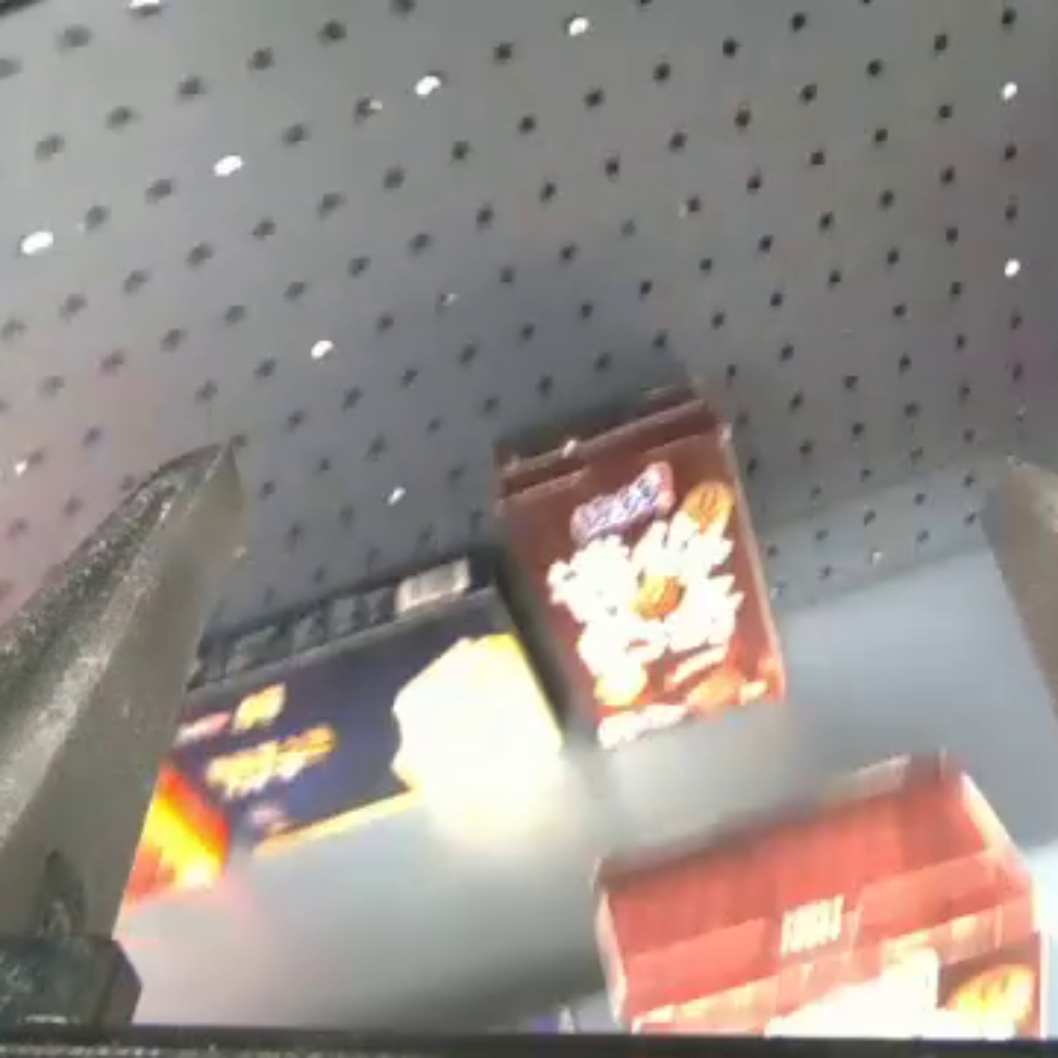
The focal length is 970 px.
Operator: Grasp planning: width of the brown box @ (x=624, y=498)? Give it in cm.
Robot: 9.1 cm.
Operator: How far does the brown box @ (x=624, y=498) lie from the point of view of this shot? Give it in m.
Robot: 0.375 m.
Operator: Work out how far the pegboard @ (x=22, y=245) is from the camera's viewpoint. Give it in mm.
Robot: 331 mm.
